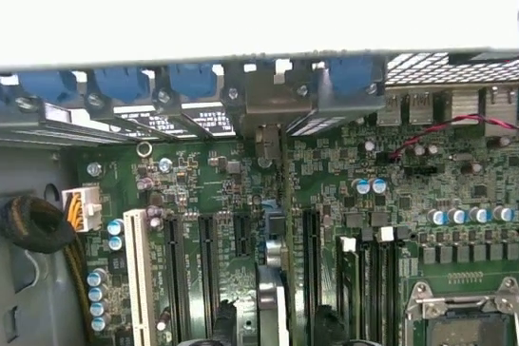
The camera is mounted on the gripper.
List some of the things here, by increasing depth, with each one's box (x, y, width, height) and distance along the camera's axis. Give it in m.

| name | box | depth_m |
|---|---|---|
| black cable bundle | [0, 195, 93, 147] | 0.164 |
| white power connector | [62, 186, 40, 47] | 0.203 |

